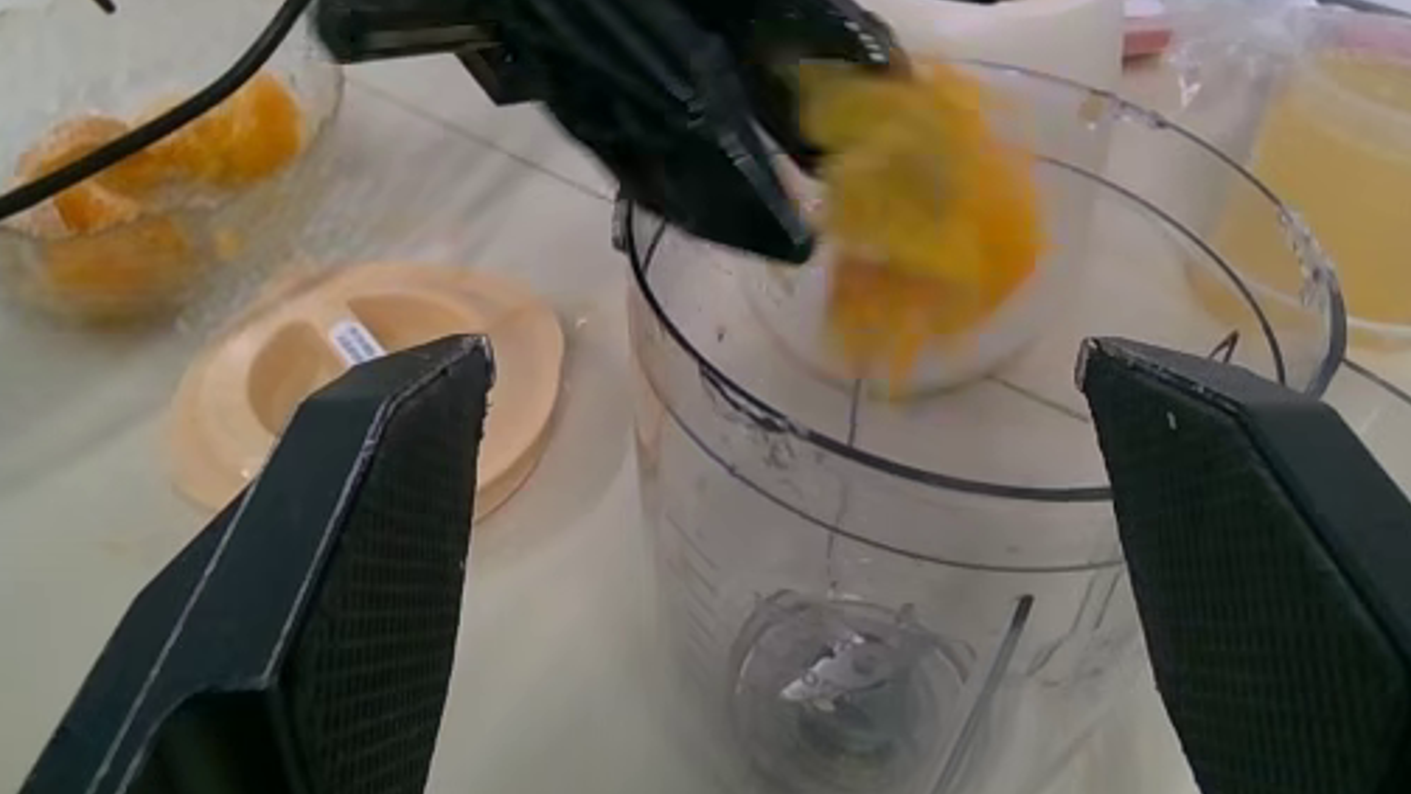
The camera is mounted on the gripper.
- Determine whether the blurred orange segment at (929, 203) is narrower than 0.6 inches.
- No
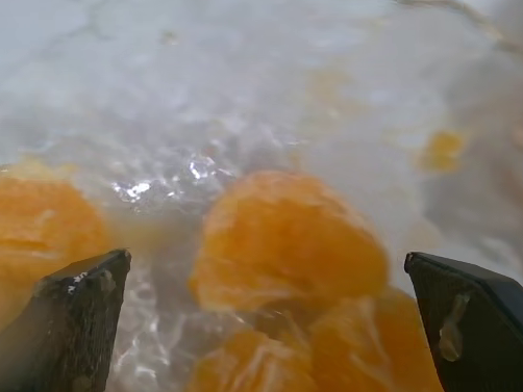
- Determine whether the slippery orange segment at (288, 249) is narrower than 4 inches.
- Yes
